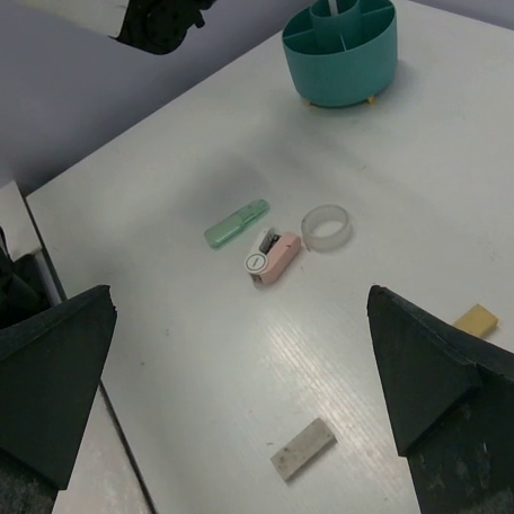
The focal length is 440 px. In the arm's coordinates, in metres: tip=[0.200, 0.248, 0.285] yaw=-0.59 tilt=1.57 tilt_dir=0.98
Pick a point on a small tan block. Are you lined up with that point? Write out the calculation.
Small tan block: at (478, 321)
Spot straight below the gripper: (348, 475)
Offset right in the picture ≈ 0.126 m
Offset up in the picture ≈ 0.110 m
Picture right, in the arm's axes = (cos(yaw), sin(yaw)) = (cos(-0.59), sin(-0.59)) = (0.831, -0.556)
Picture up, in the arm's axes = (-sin(yaw), cos(yaw)) = (0.556, 0.831)
Move = offset right × picture right + offset up × picture up = 0.126 × (0.831, -0.556) + 0.110 × (0.556, 0.831) = (0.166, 0.021) m
New position = tip + move = (0.200, 0.248) + (0.166, 0.021) = (0.366, 0.269) m
Distance to move = √(0.166² + 0.021²) = 0.167 m
Lined up (within 0.02 m)? 0.167 ≥ 0.02, so no
